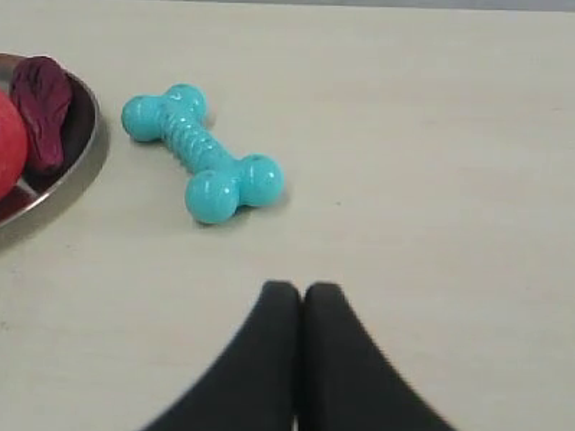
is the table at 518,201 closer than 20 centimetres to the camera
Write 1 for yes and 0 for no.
0
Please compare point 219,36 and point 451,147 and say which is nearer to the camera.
Point 451,147.
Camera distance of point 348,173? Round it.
About 45 centimetres.
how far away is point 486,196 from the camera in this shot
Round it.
About 43 centimetres.
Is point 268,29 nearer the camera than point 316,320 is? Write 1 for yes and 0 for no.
0
